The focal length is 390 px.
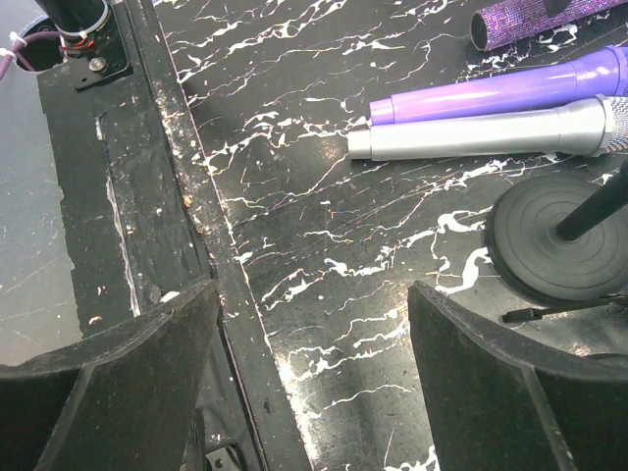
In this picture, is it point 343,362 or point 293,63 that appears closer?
point 343,362

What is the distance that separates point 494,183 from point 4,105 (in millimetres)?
548

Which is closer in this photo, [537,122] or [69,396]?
[69,396]

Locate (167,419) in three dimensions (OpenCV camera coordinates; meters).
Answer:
(-0.039, 0.047, 0.101)

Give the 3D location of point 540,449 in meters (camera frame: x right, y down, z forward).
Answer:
(0.038, 0.035, 0.064)

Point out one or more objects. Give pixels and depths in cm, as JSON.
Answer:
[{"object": "black rail", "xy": [211, 245], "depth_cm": 35.7}]

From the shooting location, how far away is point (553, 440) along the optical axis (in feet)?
0.197

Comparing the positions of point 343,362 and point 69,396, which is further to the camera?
point 343,362

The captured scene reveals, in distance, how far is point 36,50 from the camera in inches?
19.00

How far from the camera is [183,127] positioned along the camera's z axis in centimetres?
40.9

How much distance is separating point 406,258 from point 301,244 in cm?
9.1

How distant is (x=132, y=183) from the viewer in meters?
0.389

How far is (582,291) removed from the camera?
27.9cm

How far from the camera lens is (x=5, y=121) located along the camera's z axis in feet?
1.447

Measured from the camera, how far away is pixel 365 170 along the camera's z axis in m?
0.356

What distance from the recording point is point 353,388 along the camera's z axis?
0.293 metres

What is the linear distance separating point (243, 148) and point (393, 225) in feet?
0.547

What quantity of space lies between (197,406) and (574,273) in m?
0.307
